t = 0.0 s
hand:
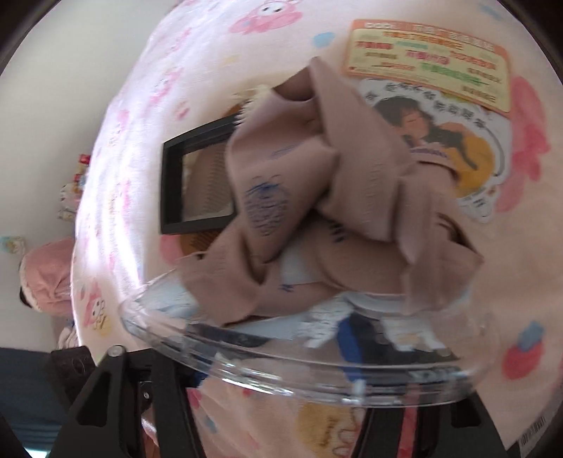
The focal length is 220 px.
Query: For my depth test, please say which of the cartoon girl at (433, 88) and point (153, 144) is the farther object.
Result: point (153, 144)
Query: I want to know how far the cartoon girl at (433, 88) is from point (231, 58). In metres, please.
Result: 0.142
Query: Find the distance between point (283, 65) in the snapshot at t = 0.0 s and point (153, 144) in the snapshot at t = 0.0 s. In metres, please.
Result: 0.128
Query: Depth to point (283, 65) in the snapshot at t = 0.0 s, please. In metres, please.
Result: 0.098
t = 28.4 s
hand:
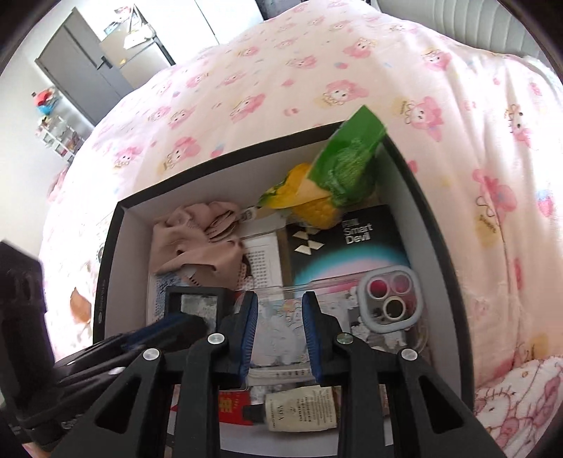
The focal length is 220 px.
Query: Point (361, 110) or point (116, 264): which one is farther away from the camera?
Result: point (116, 264)
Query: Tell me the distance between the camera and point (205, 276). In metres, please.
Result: 0.187
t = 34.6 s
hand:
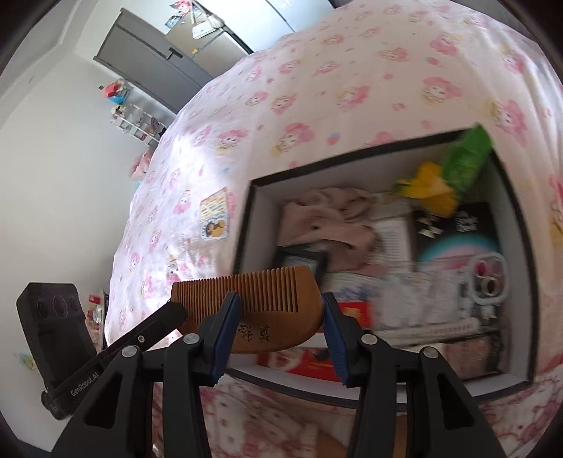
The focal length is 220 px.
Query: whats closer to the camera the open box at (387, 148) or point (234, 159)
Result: open box at (387, 148)
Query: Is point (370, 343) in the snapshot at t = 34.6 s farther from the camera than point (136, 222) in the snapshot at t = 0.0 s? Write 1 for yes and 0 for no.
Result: 0
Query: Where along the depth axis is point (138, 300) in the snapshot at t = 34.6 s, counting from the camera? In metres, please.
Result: 0.543
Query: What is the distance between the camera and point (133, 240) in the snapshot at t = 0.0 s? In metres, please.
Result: 0.157
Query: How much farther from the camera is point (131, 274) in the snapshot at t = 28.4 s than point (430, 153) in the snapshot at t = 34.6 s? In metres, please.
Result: 0.046
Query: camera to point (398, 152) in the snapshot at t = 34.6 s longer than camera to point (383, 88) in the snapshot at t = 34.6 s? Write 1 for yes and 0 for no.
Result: 0
